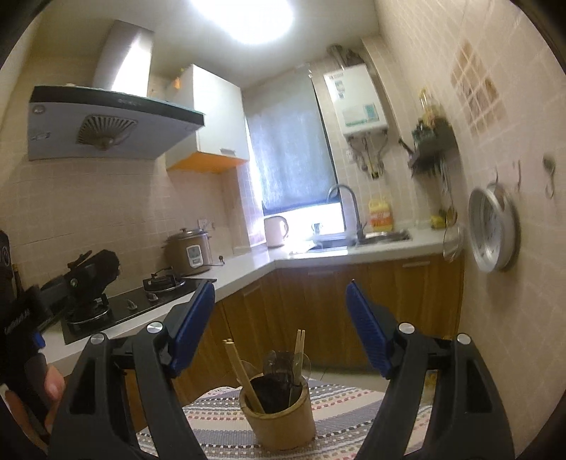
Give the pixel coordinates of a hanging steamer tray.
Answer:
[493,233]

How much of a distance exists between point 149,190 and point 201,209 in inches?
17.28

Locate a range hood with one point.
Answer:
(105, 120)

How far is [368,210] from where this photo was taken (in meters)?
1.476

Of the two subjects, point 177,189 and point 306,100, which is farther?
point 306,100

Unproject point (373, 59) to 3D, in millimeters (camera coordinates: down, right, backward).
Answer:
(-1240, 668, -1119)

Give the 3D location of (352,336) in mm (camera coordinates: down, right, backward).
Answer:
(595, 394, -1076)

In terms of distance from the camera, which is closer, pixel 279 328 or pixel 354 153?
pixel 279 328

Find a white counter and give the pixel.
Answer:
(247, 265)

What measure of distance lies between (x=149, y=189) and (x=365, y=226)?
4.807 ft

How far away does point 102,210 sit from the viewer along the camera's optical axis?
0.862m

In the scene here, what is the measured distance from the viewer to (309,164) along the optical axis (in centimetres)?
163.0

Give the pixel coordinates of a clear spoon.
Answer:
(272, 360)

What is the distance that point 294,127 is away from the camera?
1637 mm

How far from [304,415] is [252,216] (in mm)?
1604

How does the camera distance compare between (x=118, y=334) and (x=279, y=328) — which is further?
(x=279, y=328)

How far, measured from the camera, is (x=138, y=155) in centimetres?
103.8

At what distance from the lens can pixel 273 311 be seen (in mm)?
1165

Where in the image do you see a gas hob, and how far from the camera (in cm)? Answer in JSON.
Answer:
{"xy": [141, 297], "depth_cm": 76.7}

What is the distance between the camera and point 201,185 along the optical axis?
154.5cm

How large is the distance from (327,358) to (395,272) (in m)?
0.696

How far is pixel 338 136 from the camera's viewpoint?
1.495 meters
